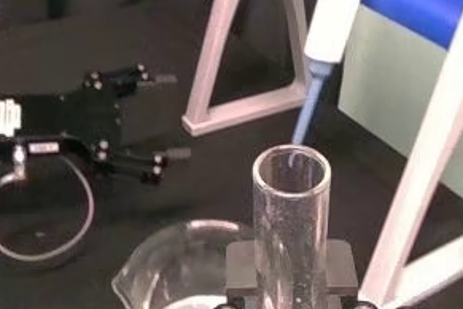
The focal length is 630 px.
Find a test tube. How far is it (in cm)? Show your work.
Location: (290, 172)
Edges: (256, 266), (325, 266)
Size in the image = 325 - 256 = 69 px
True size ≈ 1.5 cm
Distance = focal length × true size / size in the image = 630 × 1.5 / 69 = 13.7 cm
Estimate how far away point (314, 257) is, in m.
0.138
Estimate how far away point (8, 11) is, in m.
0.871
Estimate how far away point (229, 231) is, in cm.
38.3
